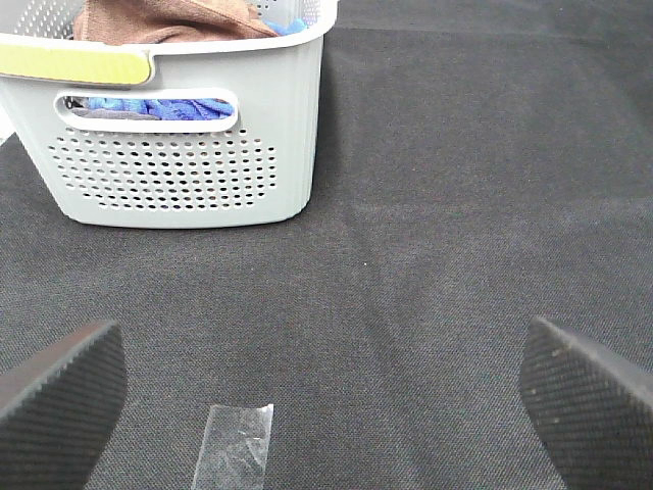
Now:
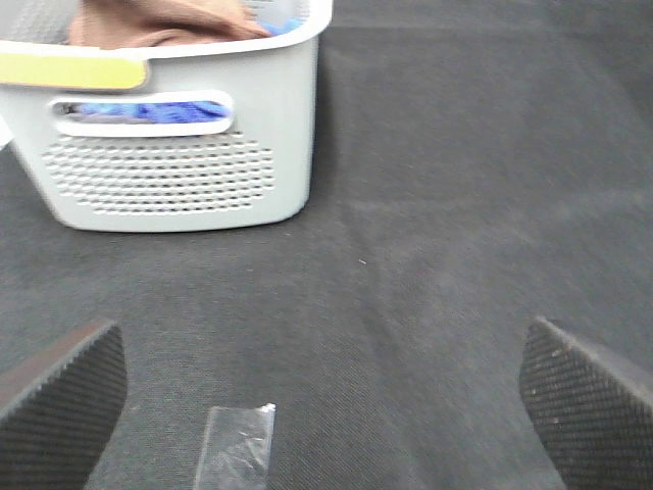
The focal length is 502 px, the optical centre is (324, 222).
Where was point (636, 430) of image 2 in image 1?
on the gripper
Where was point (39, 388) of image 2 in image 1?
on the gripper
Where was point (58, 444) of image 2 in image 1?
on the gripper
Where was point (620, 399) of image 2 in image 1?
on the gripper
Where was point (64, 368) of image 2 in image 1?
on the gripper
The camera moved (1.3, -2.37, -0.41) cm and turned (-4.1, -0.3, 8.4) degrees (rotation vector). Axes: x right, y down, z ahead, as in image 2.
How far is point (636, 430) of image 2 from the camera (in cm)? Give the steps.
Match in image 1: it moves with the camera, so can't triangulate
Estimated depth ≈ 8.3 cm
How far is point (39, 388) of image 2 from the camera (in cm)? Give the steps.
Match in image 1: it moves with the camera, so can't triangulate
Estimated depth ≈ 8.7 cm
